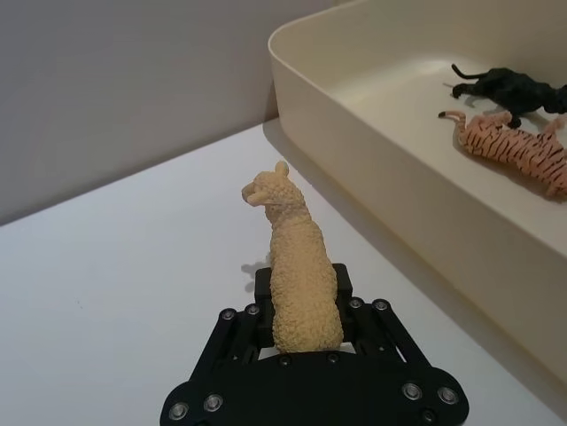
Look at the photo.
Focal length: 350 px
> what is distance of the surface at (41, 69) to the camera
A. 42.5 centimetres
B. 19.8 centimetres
B.
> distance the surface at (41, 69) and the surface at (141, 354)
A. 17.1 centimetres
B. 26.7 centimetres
A.
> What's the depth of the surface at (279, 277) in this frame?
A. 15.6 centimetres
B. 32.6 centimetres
A.
